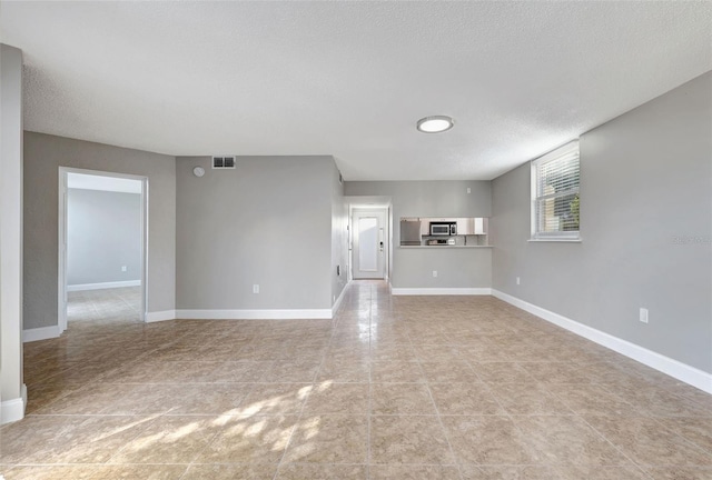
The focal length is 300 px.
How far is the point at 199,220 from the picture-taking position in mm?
4312

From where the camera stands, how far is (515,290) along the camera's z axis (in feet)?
16.6

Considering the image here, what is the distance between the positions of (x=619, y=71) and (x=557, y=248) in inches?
92.5

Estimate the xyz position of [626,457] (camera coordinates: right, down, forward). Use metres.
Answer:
(1.38, 1.11, 1.51)

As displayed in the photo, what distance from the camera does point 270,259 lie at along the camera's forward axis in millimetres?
4289

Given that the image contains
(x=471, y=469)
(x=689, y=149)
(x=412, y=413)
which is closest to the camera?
(x=471, y=469)

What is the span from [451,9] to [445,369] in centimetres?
256

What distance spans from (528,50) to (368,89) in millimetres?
1104

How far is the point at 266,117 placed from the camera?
2914 millimetres

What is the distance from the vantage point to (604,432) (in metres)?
1.70

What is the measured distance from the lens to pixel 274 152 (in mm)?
4117

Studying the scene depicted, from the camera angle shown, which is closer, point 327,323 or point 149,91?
point 149,91

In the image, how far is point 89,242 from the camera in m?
7.18

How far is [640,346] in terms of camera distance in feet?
8.82

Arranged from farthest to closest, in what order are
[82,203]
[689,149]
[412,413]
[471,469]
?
1. [82,203]
2. [689,149]
3. [412,413]
4. [471,469]

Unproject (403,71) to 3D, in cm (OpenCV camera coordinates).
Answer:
(34, -120, 210)

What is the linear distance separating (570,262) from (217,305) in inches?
187

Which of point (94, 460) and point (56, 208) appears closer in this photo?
point (94, 460)

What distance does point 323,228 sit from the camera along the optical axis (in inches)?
167

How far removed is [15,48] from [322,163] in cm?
291

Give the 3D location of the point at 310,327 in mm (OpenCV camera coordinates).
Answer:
(-588, 1139, 3854)

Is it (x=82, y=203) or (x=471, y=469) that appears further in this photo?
(x=82, y=203)

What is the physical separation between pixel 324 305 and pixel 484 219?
3.92m
